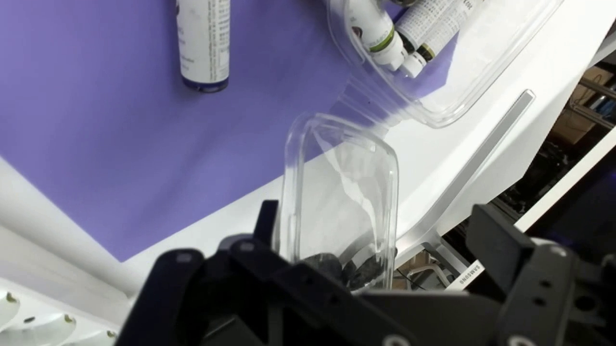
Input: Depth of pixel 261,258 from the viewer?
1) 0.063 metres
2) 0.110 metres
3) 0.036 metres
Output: 2) 0.110 metres
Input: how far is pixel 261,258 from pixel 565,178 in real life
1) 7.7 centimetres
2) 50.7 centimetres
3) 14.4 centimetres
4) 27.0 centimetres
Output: 2) 50.7 centimetres
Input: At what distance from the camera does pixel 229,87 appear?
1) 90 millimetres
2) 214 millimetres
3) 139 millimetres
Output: 2) 214 millimetres
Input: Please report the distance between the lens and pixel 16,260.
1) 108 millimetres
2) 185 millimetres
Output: 2) 185 millimetres
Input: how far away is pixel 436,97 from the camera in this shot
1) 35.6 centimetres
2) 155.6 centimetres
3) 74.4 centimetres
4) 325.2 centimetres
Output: 1) 35.6 centimetres
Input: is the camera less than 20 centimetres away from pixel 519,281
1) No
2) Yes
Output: 2) Yes
